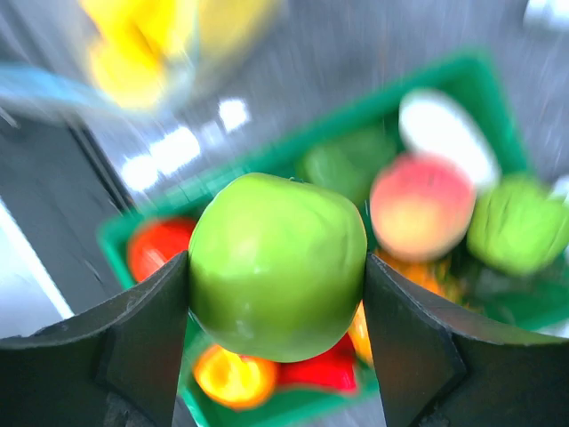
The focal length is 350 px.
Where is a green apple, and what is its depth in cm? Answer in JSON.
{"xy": [279, 244], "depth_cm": 12.1}
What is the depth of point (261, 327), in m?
0.123
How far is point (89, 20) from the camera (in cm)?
36.3
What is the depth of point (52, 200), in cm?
38.8
